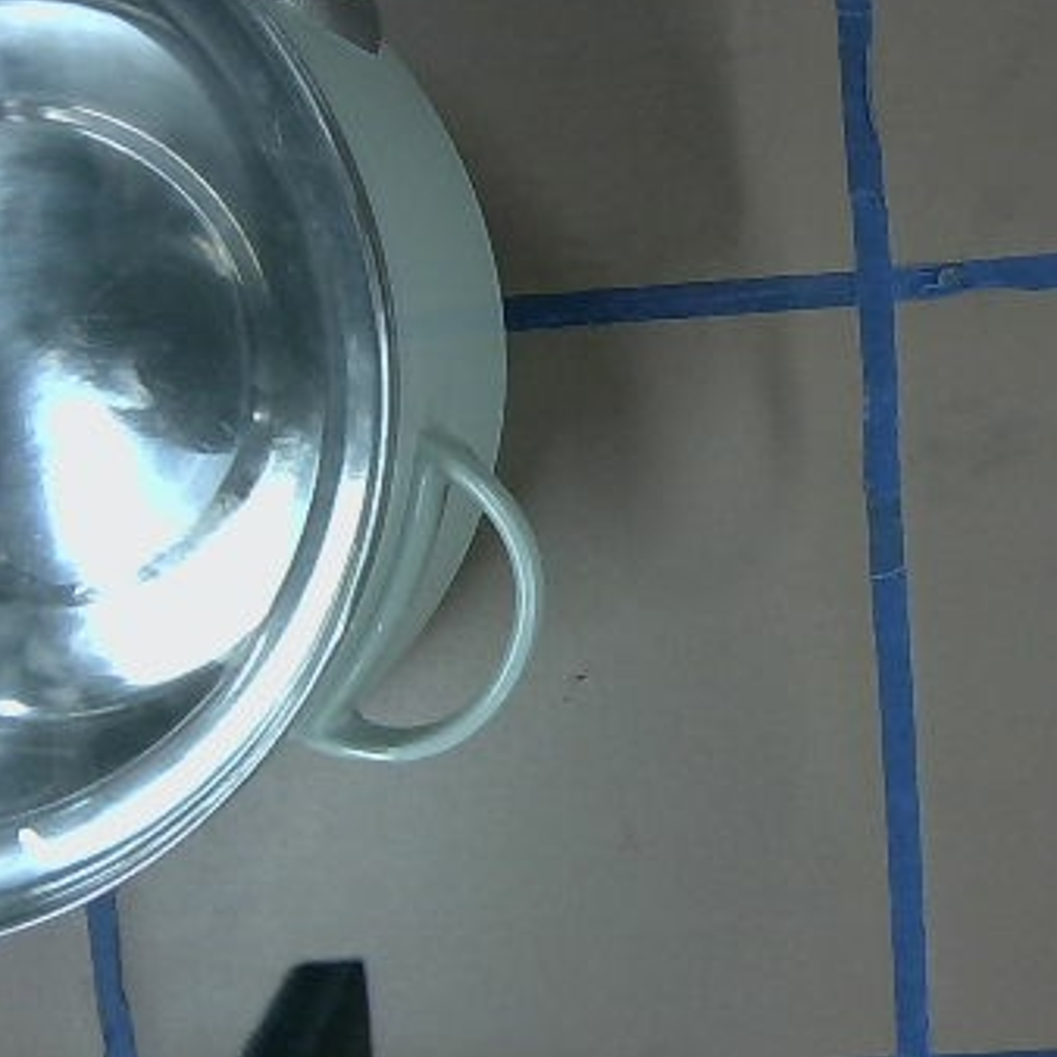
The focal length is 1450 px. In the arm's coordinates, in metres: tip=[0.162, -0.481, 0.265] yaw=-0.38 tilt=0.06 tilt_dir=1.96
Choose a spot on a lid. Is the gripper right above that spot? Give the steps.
Lid: pixel (35, 336)
Going straight down, the gripper lands at: (778, 616)
Offset right in the picture ~ -0.192 m
Offset up in the picture ~ 0.085 m
Picture right, in the arm's axes = (cos(yaw), sin(yaw)) = (cos(-0.38), sin(-0.38)) = (0.929, -0.371)
Picture up, in the arm's axes = (-sin(yaw), cos(yaw)) = (0.371, 0.929)
Move = offset right * picture right + offset up * picture up = -0.192 * (0.929, -0.371) + 0.085 * (0.371, 0.929) = (-0.147, 0.150) m
New position = tip + move = (0.162, -0.481) + (-0.147, 0.150) = (0.015, -0.331) m
Distance to move = sqrt((-0.147)**2 + 0.150**2) = 0.210 m
Lined up (within 0.02 m)? 0.210 >= 0.02, so no
